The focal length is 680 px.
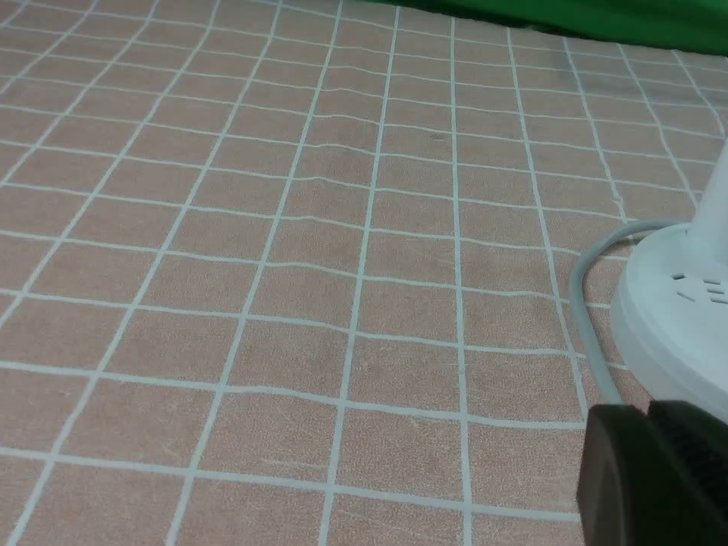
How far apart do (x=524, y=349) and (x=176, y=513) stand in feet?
0.54

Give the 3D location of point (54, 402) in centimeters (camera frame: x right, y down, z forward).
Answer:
(-12.5, 5.2, 28.1)

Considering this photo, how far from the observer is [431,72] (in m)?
0.57

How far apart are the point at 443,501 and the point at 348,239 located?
168 mm

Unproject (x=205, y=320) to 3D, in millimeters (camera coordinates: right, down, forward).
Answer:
(-74, 22, 322)

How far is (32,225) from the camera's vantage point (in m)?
0.38

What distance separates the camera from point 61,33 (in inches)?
23.31

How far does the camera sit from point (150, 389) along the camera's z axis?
0.29 m

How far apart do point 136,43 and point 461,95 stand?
0.906 ft

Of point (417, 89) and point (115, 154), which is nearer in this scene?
point (115, 154)

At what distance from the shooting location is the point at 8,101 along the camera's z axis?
1.610 ft

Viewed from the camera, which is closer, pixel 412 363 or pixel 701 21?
pixel 412 363

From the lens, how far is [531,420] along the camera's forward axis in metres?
0.28

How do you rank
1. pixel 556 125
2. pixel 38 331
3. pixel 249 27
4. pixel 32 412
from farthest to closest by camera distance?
pixel 249 27, pixel 556 125, pixel 38 331, pixel 32 412

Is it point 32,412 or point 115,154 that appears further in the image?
point 115,154

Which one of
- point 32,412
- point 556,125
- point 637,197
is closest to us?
point 32,412

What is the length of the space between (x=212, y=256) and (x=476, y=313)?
0.459ft

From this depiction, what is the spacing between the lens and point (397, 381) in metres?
0.30

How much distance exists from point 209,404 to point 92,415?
45 mm

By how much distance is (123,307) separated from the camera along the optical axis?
328 mm

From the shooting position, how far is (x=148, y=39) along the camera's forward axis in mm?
593

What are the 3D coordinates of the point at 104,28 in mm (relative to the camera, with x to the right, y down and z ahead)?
(-225, -212, 606)

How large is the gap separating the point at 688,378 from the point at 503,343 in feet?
0.26
